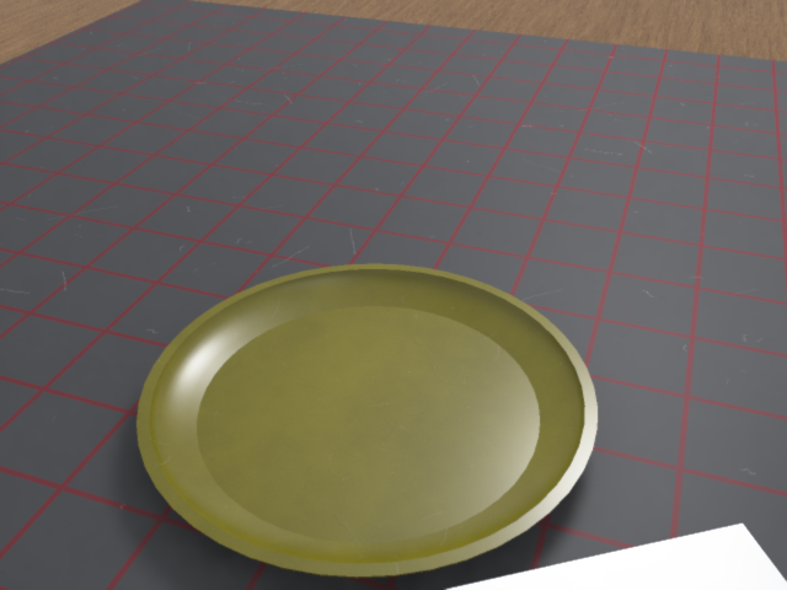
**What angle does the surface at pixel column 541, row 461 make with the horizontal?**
Around 24°.

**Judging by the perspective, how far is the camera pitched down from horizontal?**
Around 35°.

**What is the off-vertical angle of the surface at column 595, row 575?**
Around 90°.

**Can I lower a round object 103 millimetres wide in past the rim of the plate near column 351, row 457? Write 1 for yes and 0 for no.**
1

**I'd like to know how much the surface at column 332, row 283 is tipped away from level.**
Around 36°.

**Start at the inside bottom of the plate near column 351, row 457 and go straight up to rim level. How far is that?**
Around 11 millimetres.

